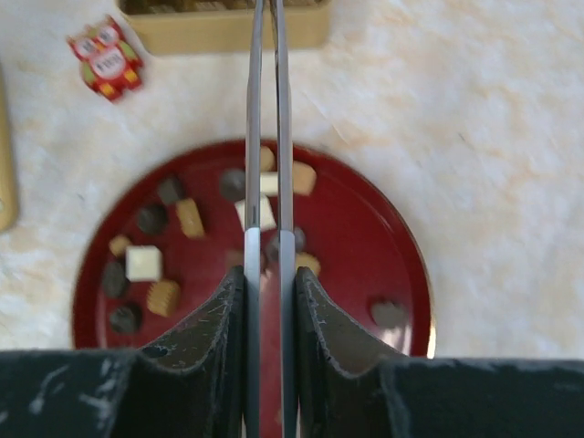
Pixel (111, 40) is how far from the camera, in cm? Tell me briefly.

Estimated at 36.4 centimeters.

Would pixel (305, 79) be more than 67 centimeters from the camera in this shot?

no

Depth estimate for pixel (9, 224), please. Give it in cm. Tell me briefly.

Around 35.8 centimeters.

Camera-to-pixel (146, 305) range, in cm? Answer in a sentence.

The depth is 34.9 centimeters.

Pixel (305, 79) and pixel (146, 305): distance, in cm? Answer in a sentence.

I get 25.3 centimeters.

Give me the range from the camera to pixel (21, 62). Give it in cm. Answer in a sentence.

That's 38.5 centimeters.

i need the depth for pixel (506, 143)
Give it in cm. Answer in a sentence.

I'd say 35.8 centimeters.

